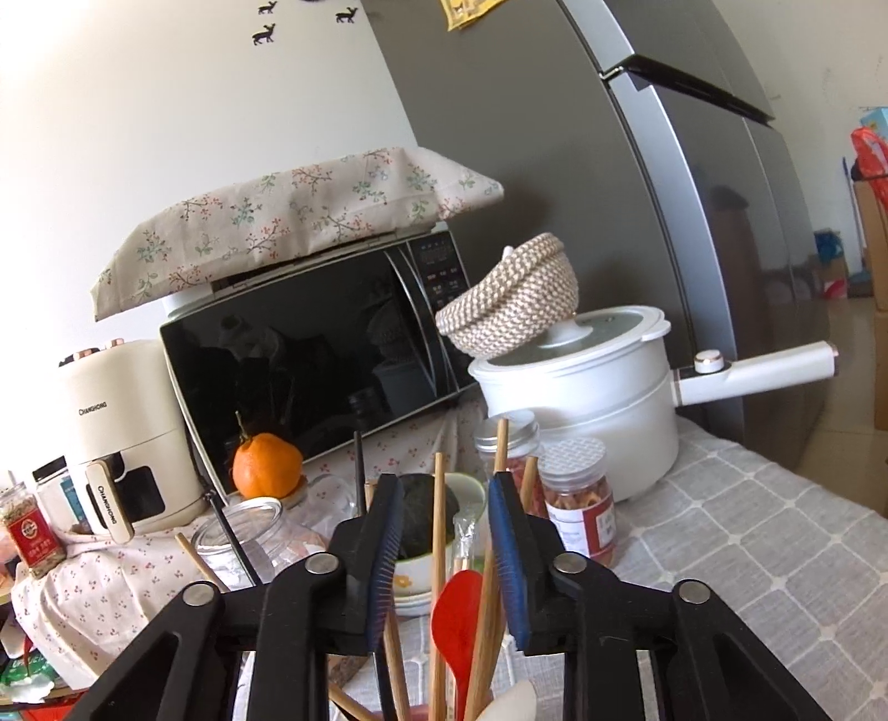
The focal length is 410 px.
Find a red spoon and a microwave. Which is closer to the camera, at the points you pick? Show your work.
Red spoon: at (454, 617), depth ≈ 13.9 cm
Microwave: at (319, 349), depth ≈ 53.5 cm
Compare the depths: 13.9 < 53.5
Closer: red spoon
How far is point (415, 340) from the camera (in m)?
0.598
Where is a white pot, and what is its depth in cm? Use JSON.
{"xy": [599, 376], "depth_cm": 36.2}
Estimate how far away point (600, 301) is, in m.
0.647
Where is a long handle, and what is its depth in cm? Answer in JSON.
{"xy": [793, 366], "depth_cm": 32.1}
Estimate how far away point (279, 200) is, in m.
0.477
